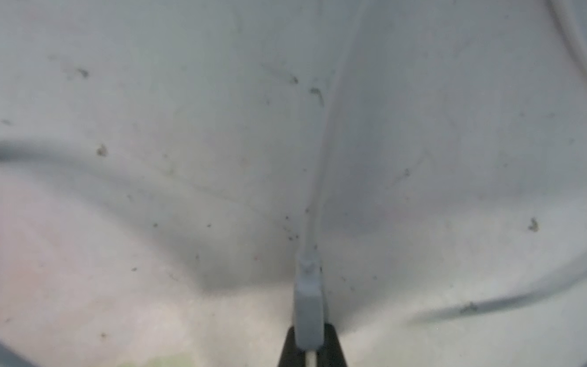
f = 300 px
Measure the straight-line distance from the white plug at column 309, row 301 to the point at column 216, row 334.
A. 5.2 cm
B. 2.1 cm
C. 1.3 cm
D. 3.3 cm
=> D
I want to know how far the white plug at column 309, row 301 is from the camera.
A. 6.1 cm
B. 9.1 cm
=> B
Need depth of the point at column 66, row 309 from the camera.
A. 20.4 cm
B. 9.3 cm
=> B
